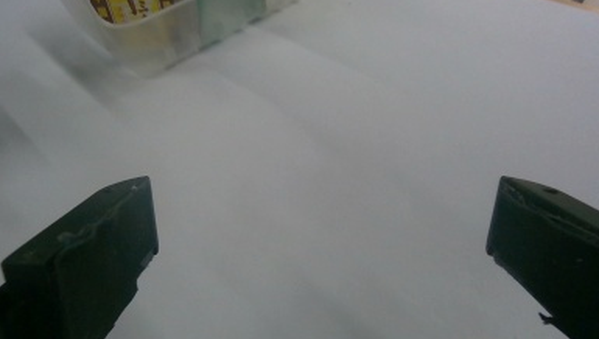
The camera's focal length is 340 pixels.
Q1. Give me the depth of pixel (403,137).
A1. Around 230 mm

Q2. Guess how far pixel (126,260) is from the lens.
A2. Around 72 mm

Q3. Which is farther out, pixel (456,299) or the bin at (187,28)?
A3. The bin at (187,28)

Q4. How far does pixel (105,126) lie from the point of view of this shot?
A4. Around 244 mm

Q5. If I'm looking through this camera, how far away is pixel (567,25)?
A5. Around 308 mm

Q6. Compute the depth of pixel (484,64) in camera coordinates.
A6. Around 276 mm

